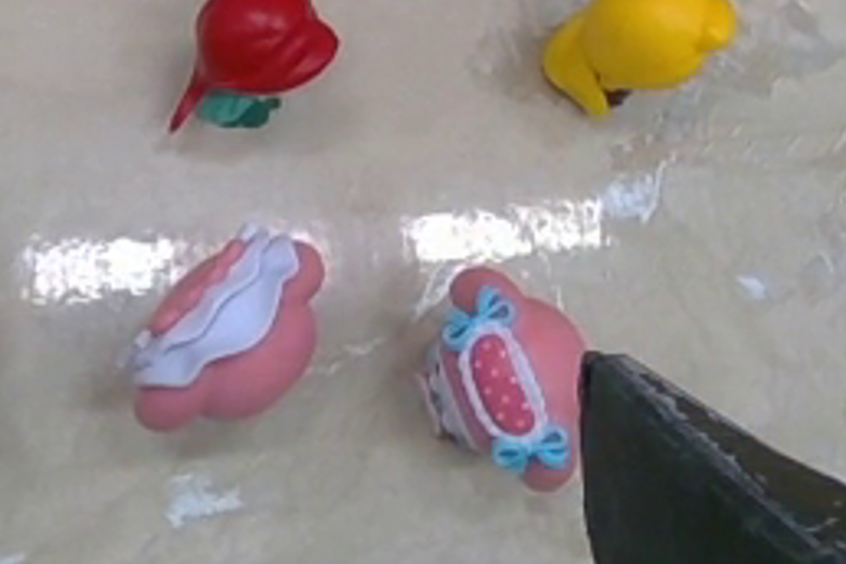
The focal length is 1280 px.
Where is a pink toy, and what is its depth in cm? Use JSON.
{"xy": [227, 345], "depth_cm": 29.4}
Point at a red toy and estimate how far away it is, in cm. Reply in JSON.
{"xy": [263, 44], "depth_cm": 32.7}
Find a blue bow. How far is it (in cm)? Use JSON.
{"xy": [519, 454], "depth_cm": 31.4}
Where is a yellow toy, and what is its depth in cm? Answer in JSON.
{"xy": [650, 27], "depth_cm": 35.3}
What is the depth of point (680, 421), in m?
0.12
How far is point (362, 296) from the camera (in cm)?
36.6
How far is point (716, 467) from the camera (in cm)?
10.6
